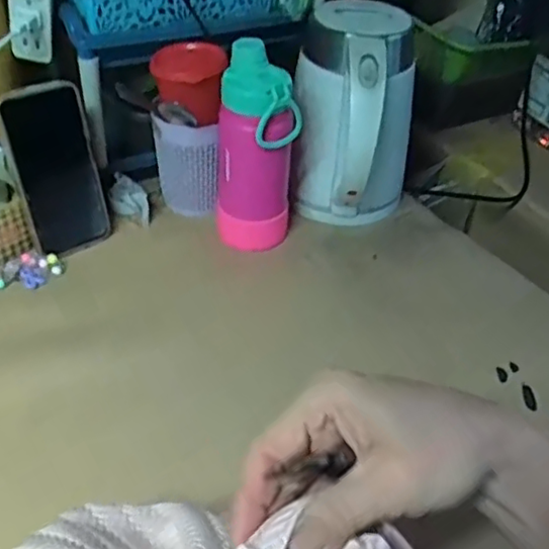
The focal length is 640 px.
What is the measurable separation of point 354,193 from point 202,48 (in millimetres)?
217

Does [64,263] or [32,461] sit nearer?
[32,461]

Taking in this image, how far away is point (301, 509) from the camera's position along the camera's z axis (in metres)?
0.260

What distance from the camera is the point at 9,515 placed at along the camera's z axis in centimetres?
51.9

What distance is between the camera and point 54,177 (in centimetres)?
63.5

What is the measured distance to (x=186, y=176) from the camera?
70.1 centimetres

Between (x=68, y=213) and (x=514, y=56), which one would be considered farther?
(x=514, y=56)

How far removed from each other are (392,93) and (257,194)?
0.575 feet

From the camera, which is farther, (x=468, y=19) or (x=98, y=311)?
(x=468, y=19)

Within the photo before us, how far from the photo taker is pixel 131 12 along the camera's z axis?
0.666 meters

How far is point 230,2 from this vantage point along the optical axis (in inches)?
28.16

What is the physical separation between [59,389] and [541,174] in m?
0.668

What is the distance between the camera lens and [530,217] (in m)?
0.839

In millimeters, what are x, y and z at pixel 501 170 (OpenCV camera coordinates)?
(321, -147, 906)

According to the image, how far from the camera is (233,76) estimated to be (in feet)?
1.968

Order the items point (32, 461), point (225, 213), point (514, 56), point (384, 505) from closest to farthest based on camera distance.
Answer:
point (384, 505) → point (32, 461) → point (225, 213) → point (514, 56)

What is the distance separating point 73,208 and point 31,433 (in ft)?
0.740

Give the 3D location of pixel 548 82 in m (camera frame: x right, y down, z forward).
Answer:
(0.387, -0.272, 0.908)

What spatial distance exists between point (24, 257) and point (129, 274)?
0.105m

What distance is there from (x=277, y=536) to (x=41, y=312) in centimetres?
44.1

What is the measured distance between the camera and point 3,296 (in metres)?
0.623

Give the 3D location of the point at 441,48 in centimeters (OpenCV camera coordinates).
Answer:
(23.2, -31.5, 89.5)

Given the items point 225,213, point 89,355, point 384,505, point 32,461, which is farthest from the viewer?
point 225,213
